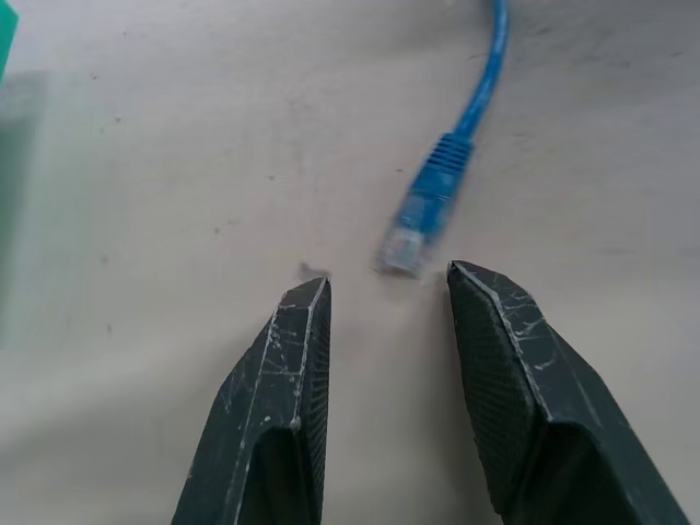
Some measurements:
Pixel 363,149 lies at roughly 12.2 centimetres from the camera.
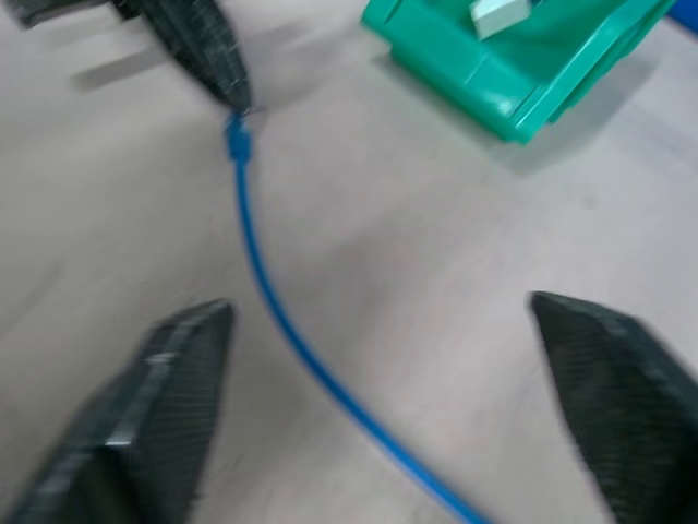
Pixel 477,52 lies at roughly 20.8 centimetres from the camera.
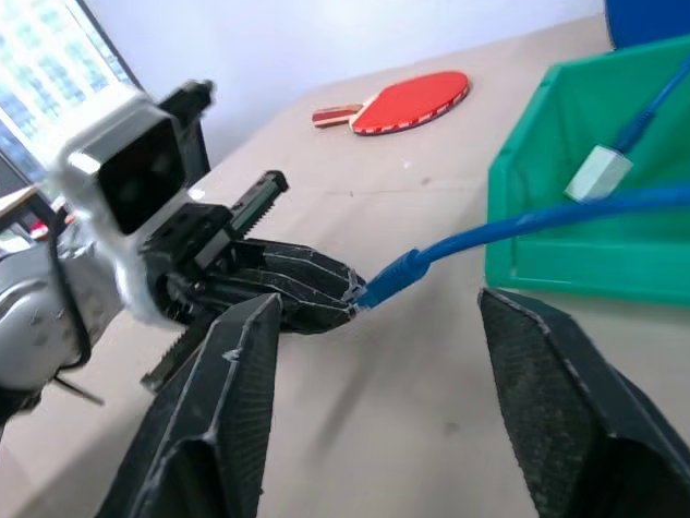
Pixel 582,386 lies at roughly 6.3 centimetres from the camera.
